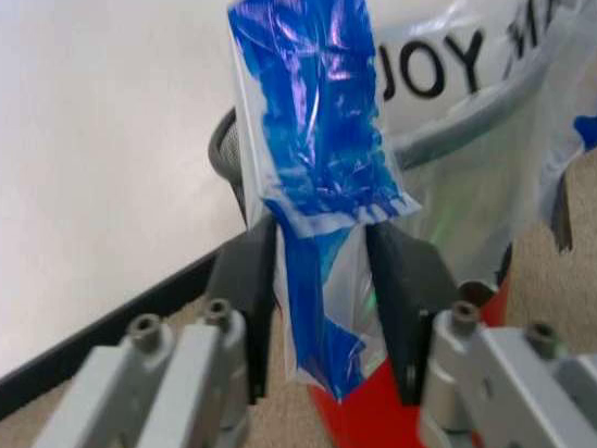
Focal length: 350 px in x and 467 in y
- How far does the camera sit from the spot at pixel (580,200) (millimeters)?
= 495
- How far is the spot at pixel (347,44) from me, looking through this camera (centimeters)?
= 13.2
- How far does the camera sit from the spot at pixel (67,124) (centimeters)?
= 46.3
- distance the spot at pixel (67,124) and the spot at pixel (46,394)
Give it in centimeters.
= 32.6
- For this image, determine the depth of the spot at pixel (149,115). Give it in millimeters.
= 501
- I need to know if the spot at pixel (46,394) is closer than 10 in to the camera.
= no
